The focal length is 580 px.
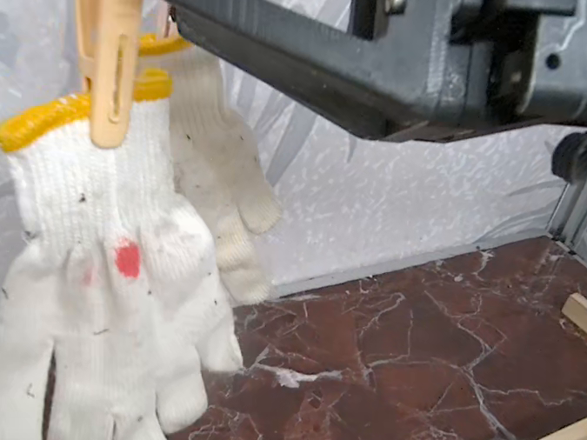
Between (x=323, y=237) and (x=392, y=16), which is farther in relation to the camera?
(x=323, y=237)

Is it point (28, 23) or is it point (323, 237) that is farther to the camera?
point (323, 237)

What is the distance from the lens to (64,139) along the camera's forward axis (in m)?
0.164

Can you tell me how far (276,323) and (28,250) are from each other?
0.444 meters

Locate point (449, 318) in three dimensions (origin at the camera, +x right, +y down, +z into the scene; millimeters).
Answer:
(164, 104, 657)

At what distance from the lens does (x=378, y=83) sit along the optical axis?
0.471 feet

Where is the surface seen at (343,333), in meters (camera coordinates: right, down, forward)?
(0.048, 0.112, 0.610)

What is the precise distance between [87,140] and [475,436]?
475 mm

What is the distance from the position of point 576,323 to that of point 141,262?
618 millimetres

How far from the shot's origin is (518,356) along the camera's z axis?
2.049 ft

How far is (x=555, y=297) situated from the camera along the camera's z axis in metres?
0.713

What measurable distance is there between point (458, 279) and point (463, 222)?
103mm

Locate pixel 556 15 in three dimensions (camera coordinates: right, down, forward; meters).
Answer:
(0.054, -0.040, 0.134)

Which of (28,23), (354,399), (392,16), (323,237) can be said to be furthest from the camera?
(323,237)

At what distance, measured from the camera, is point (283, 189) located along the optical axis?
2.029ft

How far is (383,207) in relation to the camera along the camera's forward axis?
2.323 feet

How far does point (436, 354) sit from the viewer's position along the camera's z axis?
0.608 meters

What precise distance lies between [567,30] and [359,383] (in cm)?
46.3

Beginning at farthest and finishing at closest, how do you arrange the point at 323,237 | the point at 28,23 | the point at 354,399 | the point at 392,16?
the point at 323,237, the point at 354,399, the point at 28,23, the point at 392,16

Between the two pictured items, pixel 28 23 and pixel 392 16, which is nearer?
pixel 392 16

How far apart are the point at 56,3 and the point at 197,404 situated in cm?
33.1

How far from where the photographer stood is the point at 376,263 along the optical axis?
0.750 meters

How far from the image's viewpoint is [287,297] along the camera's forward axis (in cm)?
63.8
